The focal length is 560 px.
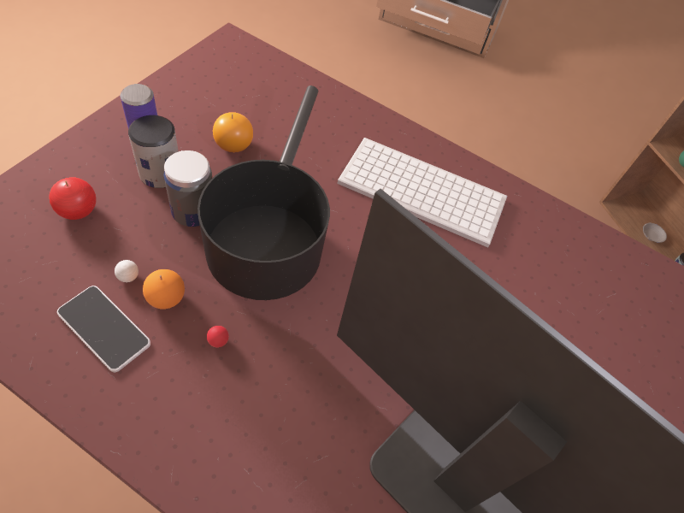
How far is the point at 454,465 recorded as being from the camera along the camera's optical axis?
2.244ft

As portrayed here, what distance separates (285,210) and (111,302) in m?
0.33

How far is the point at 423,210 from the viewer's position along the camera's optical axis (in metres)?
1.02

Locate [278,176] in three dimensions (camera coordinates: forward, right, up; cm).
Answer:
(93.3, -10.6, 13.4)

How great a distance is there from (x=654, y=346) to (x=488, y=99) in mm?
1680

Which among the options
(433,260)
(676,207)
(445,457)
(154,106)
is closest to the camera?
(433,260)

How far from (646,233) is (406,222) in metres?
1.86

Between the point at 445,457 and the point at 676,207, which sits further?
the point at 676,207

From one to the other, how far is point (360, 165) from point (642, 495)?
0.72 metres

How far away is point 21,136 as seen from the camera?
1.96m

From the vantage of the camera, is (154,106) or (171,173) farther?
(154,106)

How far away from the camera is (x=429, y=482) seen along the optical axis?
0.76 metres

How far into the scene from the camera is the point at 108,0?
2.45 metres

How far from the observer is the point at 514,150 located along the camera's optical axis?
7.348 feet

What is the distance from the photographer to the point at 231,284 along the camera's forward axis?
2.860 ft

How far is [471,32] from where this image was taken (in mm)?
2308

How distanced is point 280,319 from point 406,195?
34.2 cm

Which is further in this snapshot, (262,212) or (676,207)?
(676,207)

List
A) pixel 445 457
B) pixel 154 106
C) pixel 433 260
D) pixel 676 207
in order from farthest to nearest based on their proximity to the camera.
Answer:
pixel 676 207 → pixel 154 106 → pixel 445 457 → pixel 433 260

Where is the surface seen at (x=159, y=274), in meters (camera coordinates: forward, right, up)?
(0.834, -0.273, -0.026)

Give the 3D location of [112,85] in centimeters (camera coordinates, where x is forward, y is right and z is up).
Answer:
(215.6, -88.7, 65.9)

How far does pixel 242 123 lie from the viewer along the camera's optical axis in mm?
1018

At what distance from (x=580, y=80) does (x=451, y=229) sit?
193.5 centimetres
